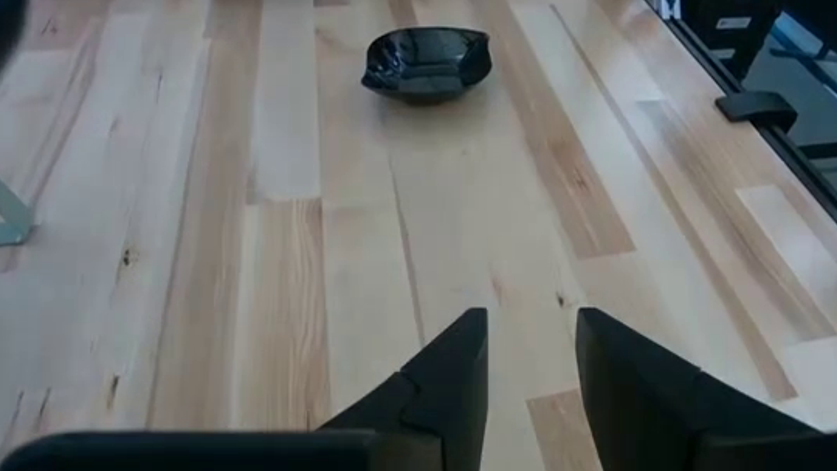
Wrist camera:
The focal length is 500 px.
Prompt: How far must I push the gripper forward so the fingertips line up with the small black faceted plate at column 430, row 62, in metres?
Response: 0.295

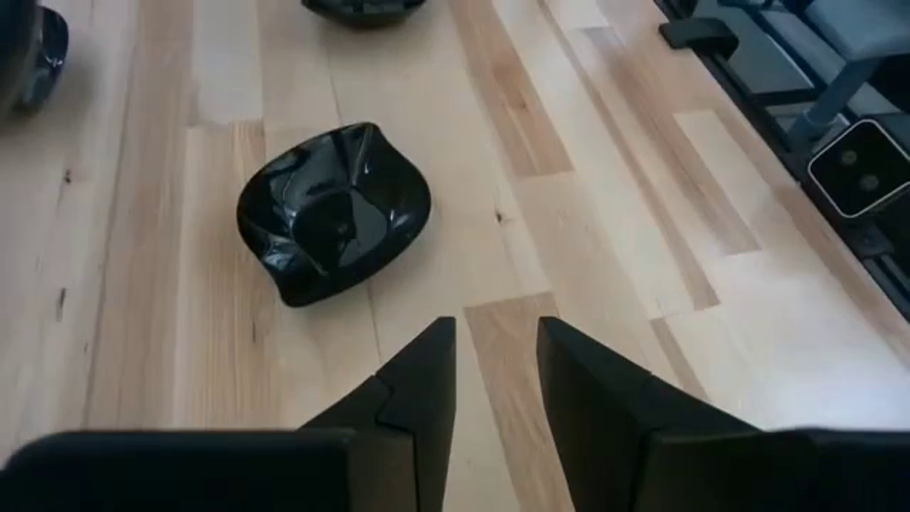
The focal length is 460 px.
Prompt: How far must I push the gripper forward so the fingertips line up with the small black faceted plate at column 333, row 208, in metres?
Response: 0.122

